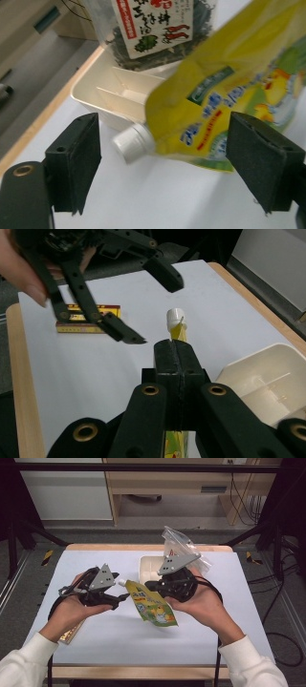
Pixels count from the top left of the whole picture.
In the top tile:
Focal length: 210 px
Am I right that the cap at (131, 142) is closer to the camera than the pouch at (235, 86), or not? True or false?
true
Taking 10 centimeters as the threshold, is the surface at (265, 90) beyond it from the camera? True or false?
true
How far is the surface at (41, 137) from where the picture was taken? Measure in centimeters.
39.4 centimeters
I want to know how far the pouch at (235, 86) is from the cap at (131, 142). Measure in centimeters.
9.0 centimeters
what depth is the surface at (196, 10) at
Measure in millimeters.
288 millimeters
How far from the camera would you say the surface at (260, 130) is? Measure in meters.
0.083 meters
